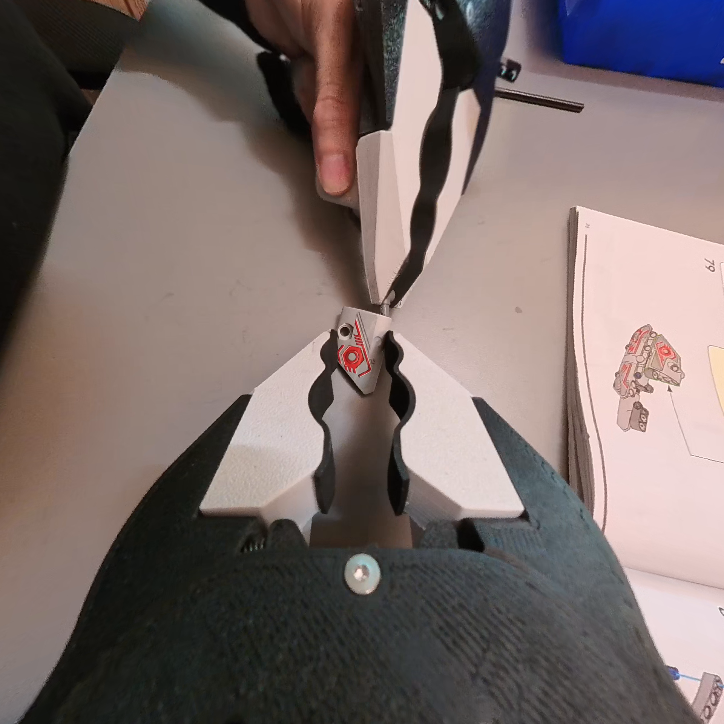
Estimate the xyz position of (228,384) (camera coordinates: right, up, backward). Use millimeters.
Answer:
(-64, -11, -145)

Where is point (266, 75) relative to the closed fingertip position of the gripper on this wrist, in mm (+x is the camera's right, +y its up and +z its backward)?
(-53, 146, -17)

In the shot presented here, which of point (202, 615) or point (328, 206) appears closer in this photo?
point (202, 615)

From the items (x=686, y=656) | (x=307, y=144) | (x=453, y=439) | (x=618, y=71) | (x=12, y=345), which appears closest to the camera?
(x=453, y=439)

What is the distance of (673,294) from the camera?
0.588 feet

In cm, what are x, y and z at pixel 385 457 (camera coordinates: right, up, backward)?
(1.1, -4.5, -14.2)

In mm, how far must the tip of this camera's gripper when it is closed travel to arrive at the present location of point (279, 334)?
42

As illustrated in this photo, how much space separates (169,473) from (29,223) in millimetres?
172

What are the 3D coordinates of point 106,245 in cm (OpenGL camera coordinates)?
(-13.3, 6.1, -15.8)

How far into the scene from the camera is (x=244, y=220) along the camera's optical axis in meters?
0.170

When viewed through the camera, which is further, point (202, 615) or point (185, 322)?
point (185, 322)

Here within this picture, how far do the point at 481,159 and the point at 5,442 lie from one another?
292mm

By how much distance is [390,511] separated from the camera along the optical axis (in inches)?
5.33

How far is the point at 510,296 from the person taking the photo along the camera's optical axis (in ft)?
0.564

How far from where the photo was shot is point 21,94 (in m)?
0.147

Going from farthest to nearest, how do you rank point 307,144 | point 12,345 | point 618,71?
point 618,71 > point 307,144 > point 12,345

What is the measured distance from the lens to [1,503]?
0.404 feet

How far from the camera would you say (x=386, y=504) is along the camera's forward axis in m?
0.136

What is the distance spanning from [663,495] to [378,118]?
0.640ft

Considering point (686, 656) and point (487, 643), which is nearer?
point (487, 643)

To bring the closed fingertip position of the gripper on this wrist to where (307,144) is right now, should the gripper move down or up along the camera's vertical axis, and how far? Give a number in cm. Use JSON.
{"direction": "up", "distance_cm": 12.0}

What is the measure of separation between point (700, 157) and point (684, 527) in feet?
0.834

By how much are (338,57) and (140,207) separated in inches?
5.02

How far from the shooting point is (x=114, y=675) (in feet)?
0.130

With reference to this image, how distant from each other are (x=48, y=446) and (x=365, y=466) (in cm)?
13.7

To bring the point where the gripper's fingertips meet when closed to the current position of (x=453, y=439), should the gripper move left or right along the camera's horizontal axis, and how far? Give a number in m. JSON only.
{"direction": "right", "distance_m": 0.024}

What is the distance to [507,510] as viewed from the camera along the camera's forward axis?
6.3 centimetres
